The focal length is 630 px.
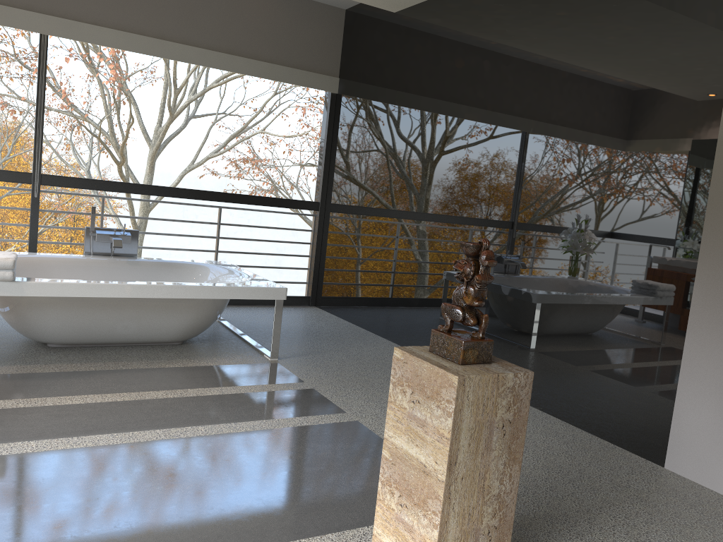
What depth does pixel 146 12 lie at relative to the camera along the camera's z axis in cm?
531

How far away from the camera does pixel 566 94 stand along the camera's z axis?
3719 millimetres

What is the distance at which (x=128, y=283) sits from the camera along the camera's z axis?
3763mm

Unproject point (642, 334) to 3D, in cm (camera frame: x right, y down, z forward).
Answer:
(144, 36, 322)

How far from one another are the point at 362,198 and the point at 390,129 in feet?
2.32

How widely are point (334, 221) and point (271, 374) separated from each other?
2561 millimetres

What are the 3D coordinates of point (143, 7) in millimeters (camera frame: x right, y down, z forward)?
(-1841, -2176, 5293)

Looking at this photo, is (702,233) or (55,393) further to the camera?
(55,393)

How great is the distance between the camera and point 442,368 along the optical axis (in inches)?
70.2

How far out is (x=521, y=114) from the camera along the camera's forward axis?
4036mm

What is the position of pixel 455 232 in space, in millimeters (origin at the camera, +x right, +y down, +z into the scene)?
(684, -235, 4576)

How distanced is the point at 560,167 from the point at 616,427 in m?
1.51

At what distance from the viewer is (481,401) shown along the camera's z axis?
1771 mm

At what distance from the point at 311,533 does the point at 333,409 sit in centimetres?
128

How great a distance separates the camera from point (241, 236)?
25.6 ft

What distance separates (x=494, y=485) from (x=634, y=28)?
2.65m

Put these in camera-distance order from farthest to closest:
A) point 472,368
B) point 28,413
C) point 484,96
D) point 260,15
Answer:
1. point 260,15
2. point 484,96
3. point 28,413
4. point 472,368

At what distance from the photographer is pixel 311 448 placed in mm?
2860

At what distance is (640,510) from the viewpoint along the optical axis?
2589mm

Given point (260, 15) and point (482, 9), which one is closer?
point (482, 9)

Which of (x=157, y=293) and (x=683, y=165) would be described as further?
(x=157, y=293)

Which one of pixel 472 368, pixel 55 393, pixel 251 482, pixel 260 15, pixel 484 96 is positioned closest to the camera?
pixel 472 368

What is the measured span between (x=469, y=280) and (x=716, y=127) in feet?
6.02
